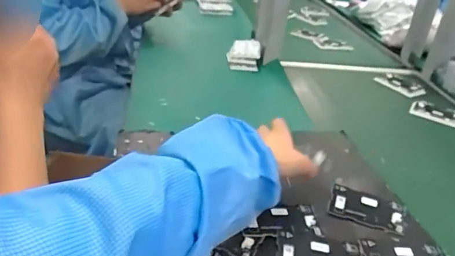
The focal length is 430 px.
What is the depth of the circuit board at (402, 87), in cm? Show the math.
Opposite edges: (372, 79), (426, 93)
Actual span ≈ 13.6 cm
Span in pixels = √((426 - 372)² + (93 - 79)²) = 56 px
Distance from the camera = focal length · actual span / span in pixels = 430 · 13.6 / 56 = 104.4 cm
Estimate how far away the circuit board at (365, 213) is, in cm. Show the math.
Opposite edges: (329, 203), (404, 227)
Actual span ≈ 10.5 cm
Span in pixels = √((404 - 329)² + (227 - 203)²) = 79 px
Distance from the camera = focal length · actual span / span in pixels = 430 · 10.5 / 79 = 57.2 cm
